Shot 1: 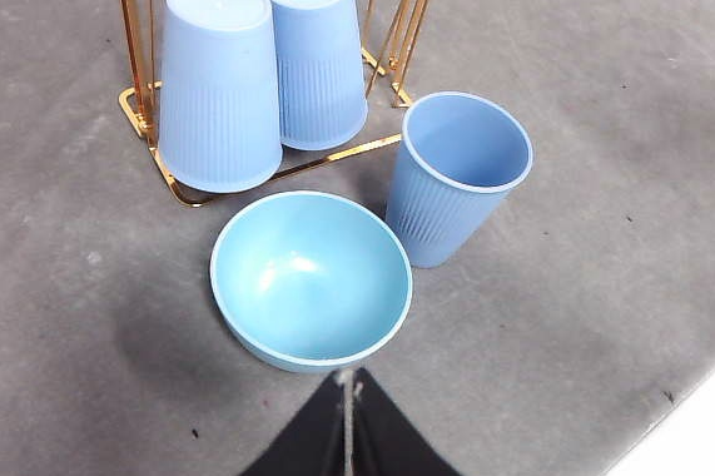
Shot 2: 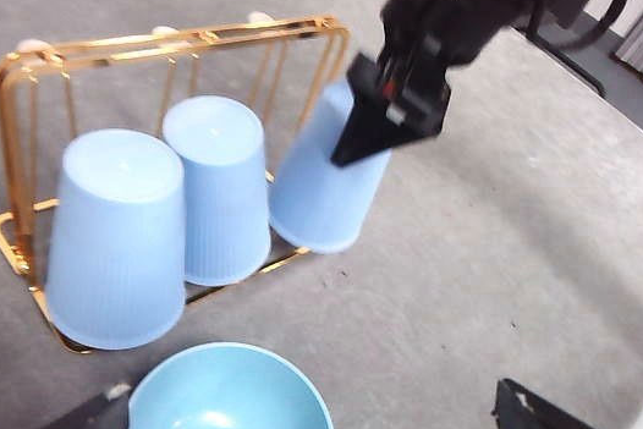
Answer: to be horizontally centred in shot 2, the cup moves right.
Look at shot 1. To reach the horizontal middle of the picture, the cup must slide left.
